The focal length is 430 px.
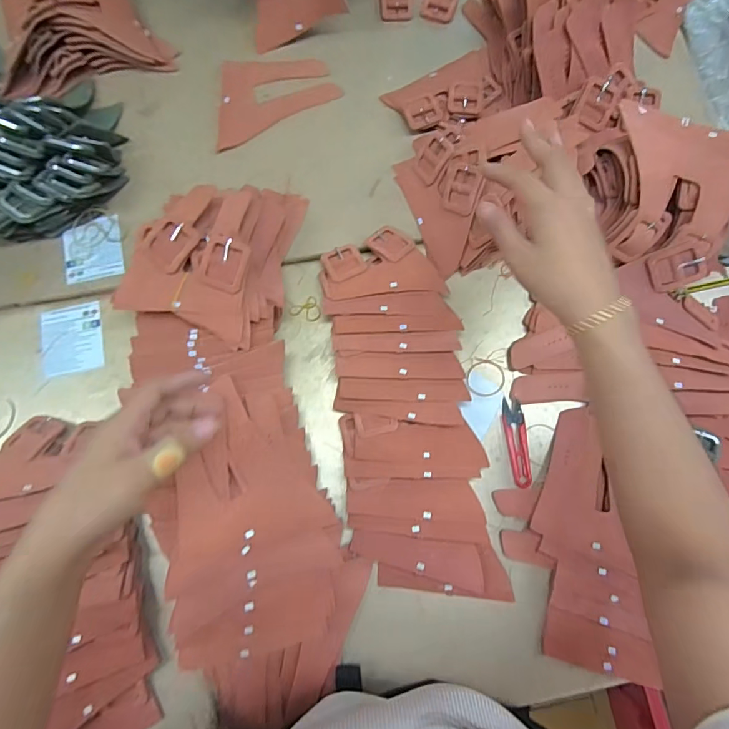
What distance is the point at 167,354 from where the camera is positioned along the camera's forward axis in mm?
466

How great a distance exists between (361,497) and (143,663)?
10.50 inches

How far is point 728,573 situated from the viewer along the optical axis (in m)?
0.28

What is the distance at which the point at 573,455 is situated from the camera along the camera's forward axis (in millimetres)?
477

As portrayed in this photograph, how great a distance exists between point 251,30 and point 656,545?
76.8 cm

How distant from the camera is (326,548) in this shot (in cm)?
43.1

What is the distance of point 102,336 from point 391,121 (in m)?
0.47

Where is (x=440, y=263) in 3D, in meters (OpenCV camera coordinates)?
(0.097, -0.128, 0.538)

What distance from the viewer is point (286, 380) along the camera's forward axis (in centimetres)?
50.6

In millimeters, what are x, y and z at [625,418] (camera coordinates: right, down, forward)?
(194, 40, 317)

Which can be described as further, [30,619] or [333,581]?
[333,581]

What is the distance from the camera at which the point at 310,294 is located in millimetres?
533

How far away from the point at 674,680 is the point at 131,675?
467mm

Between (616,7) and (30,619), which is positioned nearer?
(30,619)

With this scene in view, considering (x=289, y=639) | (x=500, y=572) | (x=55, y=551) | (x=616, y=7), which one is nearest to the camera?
(x=55, y=551)

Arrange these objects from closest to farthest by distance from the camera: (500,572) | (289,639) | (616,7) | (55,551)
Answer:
(55,551) < (289,639) < (500,572) < (616,7)

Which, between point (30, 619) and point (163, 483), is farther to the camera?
point (163, 483)

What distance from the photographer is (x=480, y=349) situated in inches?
20.34

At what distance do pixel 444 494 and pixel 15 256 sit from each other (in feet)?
1.95

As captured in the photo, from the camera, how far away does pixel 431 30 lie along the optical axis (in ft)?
2.01

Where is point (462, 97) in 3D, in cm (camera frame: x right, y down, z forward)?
(13.0, -35.6, 56.8)

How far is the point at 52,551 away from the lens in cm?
24.4

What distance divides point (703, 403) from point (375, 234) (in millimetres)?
419
